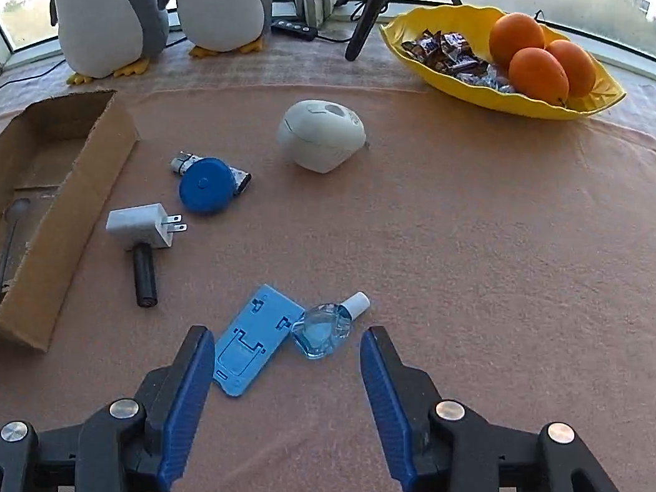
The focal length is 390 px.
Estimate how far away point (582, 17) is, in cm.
39.8
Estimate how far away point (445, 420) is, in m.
0.070
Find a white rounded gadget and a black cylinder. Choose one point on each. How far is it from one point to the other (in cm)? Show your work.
White rounded gadget: pixel (322, 142), depth ≈ 29.2 cm
Black cylinder: pixel (145, 273), depth ≈ 28.1 cm
Offset in the image plane ≈ 16.8 cm
Depth offset = 29.2 - 28.1 = 1.1 cm
Total distance = √(offset in the image plane² + depth offset²) = √(16.8² + 1.1²) = 16.8 cm
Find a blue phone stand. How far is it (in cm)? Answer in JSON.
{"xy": [248, 339], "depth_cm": 25.0}
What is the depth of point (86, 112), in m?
0.374
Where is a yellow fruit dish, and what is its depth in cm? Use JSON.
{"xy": [591, 102], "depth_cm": 31.5}
